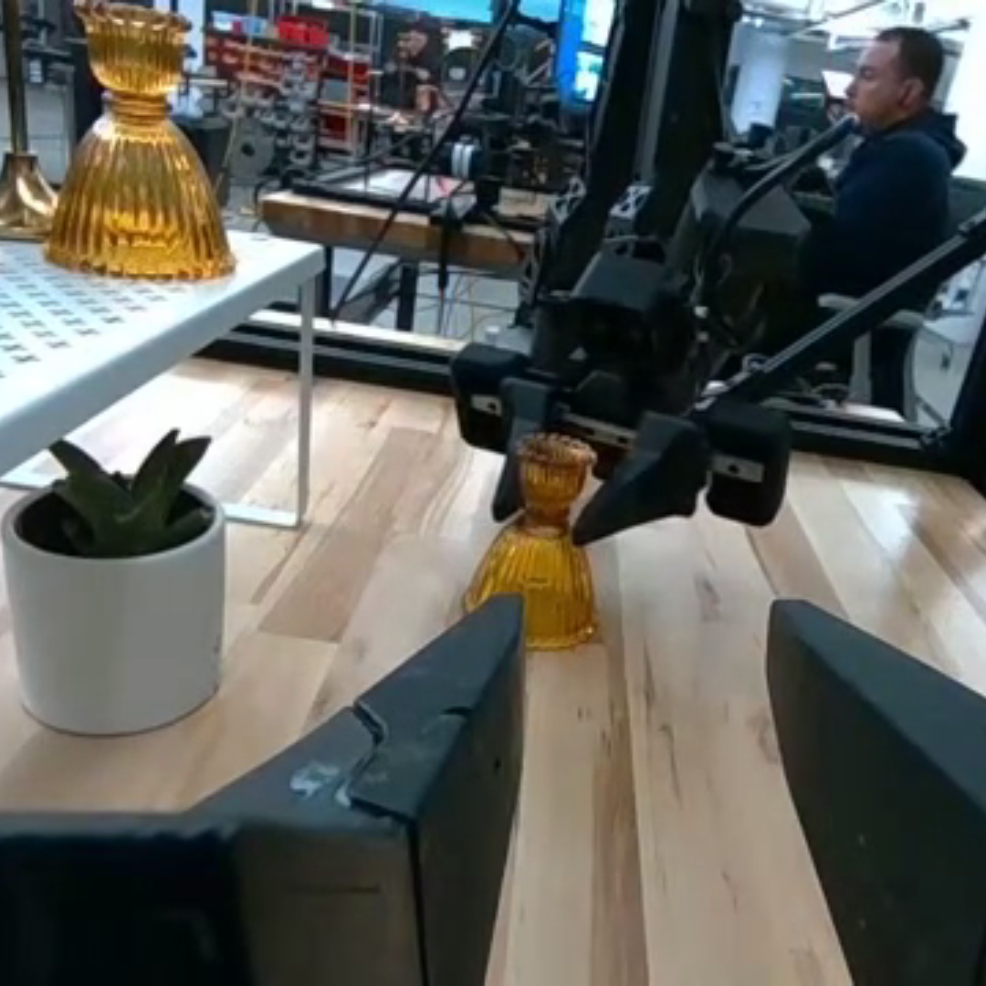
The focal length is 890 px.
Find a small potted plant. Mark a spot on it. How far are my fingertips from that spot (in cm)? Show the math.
Where the fingertips would meet: pixel (659, 657), depth ~ 11.0 cm
Small potted plant: pixel (116, 576), depth ~ 31.0 cm
Forward = object depth - fingertip depth = 31.0 - 11.0 = 20.0 cm
Right of the fingertips ~ -17.2 cm
Down from the fingertips ~ 0.7 cm
Straight-line distance = sqrt(forward**2 + right**2 + down**2) = sqrt(20.0**2 + (-17.2)**2 + 0.7**2) = 26.4 cm
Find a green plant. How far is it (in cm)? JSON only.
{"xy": [135, 519], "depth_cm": 32.8}
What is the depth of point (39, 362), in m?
0.245
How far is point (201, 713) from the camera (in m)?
0.349
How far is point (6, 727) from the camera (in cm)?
32.6
